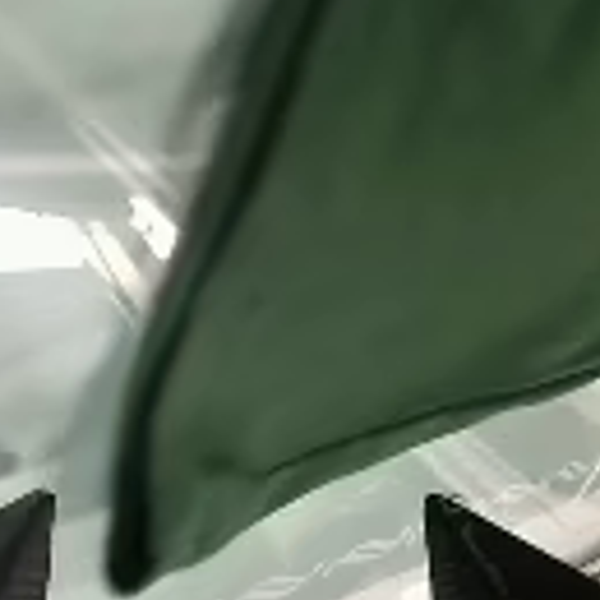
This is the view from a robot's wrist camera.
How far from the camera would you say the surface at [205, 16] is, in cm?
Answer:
13.9 cm
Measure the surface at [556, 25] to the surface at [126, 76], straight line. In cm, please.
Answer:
8.5 cm
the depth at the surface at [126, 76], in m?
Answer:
0.137 m
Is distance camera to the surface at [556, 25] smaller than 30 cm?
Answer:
Yep
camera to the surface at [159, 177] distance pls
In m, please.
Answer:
0.151 m
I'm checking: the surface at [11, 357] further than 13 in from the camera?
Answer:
Nope
